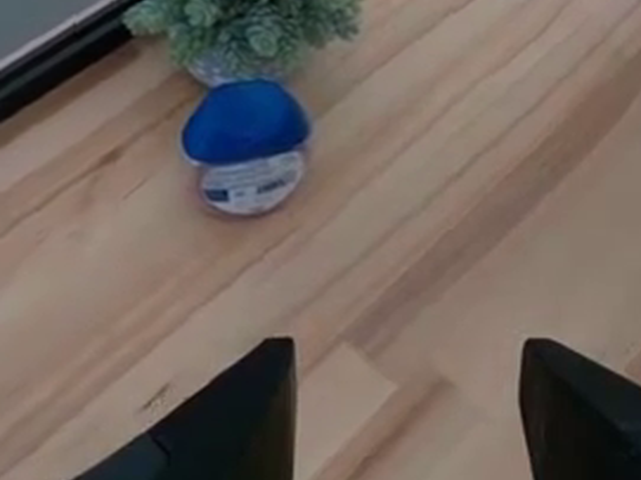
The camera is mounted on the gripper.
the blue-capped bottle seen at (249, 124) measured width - 0.068 metres.
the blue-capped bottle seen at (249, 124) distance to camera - 0.403 metres.
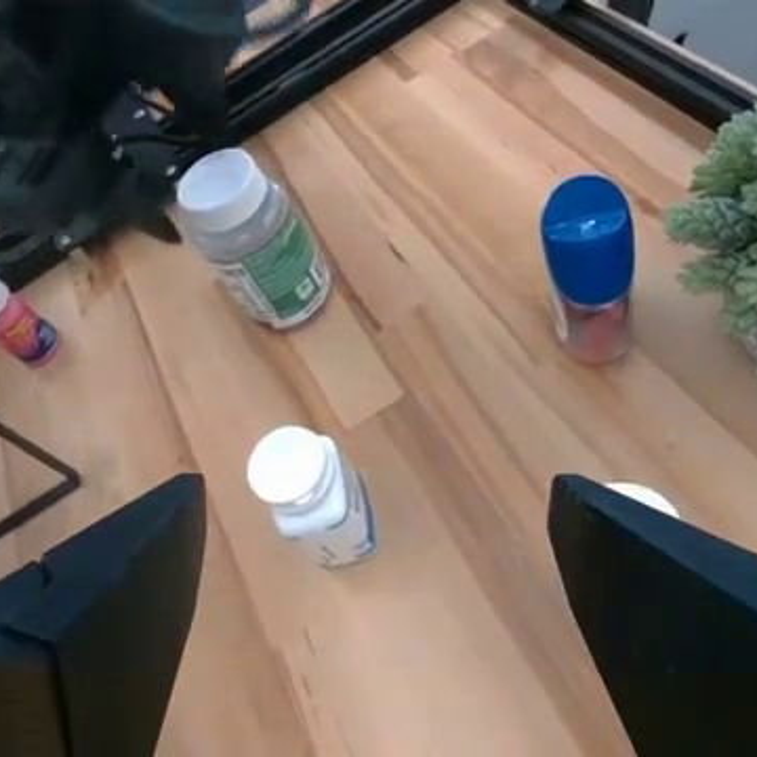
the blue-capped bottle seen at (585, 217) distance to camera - 0.312 metres.
